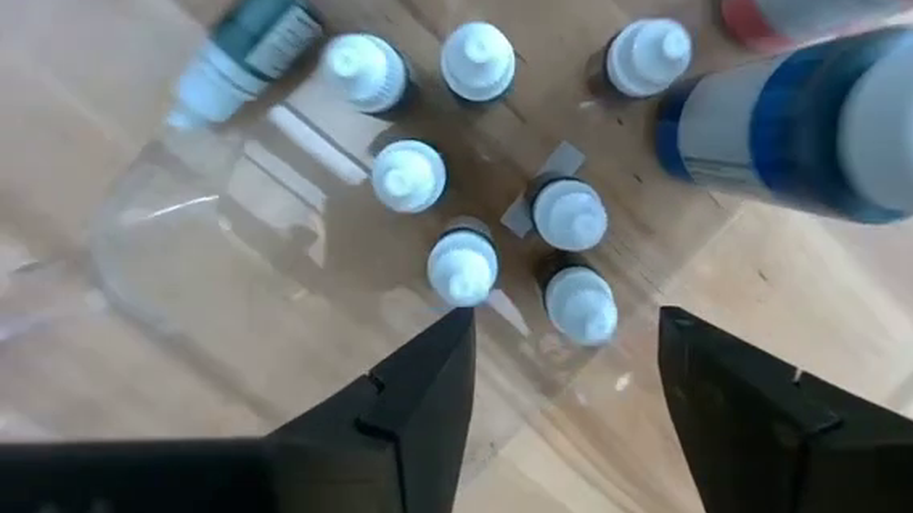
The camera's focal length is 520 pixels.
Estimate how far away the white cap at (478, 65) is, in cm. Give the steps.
Physical size ≈ 1.8 cm
Edge pixels: (478, 23), (478, 100)
Apparent size = 100 - 23 = 77 px
Distance from the camera = focal length × physical size / apparent size = 520 × 1.8 / 77 = 12.2 cm
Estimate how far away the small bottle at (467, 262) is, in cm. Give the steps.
Physical size ≈ 1.7 cm
Edge pixels: (428, 262), (497, 262)
Apparent size = 497 - 428 = 69 px
Distance from the camera = focal length × physical size / apparent size = 520 × 1.7 / 69 = 12.8 cm
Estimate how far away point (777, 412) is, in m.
0.064
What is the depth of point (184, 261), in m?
0.161
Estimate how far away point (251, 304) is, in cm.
16.5
